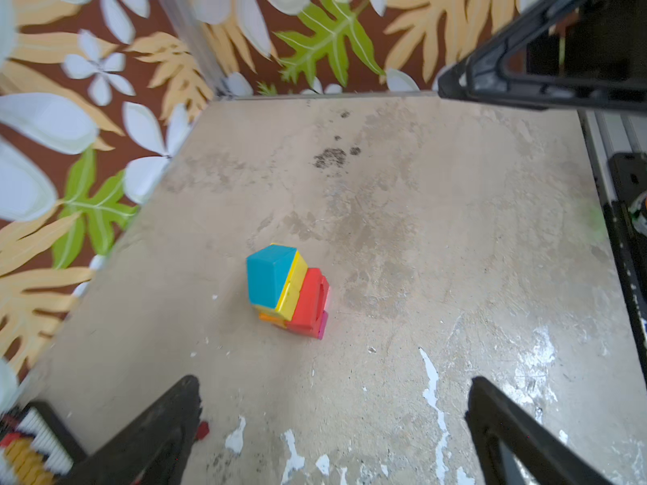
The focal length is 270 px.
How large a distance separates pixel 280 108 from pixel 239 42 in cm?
17.4

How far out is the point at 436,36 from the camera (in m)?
0.47

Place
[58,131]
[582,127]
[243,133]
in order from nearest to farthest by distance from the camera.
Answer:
[582,127] < [58,131] < [243,133]

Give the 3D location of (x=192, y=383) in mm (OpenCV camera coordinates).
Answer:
(-43, 43, 92)

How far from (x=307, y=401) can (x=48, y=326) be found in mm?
432

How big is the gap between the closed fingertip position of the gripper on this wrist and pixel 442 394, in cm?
23.3

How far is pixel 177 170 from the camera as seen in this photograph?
21.57 inches

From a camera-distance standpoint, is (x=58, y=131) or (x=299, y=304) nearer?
(x=299, y=304)

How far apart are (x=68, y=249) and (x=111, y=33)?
0.34 m

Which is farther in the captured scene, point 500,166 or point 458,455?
point 500,166

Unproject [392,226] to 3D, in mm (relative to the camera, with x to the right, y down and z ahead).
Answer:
(97, -21, 376)

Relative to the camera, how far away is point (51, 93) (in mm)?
409

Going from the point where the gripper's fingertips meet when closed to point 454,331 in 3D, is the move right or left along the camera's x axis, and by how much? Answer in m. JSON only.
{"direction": "right", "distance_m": 0.142}

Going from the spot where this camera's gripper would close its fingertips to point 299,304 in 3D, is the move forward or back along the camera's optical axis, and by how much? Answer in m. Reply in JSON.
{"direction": "forward", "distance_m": 0.192}

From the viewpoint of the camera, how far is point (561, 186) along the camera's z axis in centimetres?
34.7

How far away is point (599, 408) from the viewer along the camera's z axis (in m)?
0.24

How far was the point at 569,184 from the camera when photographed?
0.35m

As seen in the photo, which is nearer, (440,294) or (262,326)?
(440,294)

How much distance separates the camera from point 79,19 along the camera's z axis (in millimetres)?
427

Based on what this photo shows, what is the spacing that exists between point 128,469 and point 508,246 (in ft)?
1.25

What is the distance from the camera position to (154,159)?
1.866ft

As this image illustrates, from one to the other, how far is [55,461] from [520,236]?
58.7cm

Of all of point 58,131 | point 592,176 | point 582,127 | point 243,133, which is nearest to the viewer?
point 592,176

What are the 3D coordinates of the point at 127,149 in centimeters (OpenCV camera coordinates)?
(-36.0, -16.1, 51.8)

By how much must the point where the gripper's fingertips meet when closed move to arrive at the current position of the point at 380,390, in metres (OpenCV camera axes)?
(0.058, 0.095, 0.192)

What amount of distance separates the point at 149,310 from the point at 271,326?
19.3 centimetres

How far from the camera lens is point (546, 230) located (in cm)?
32.4
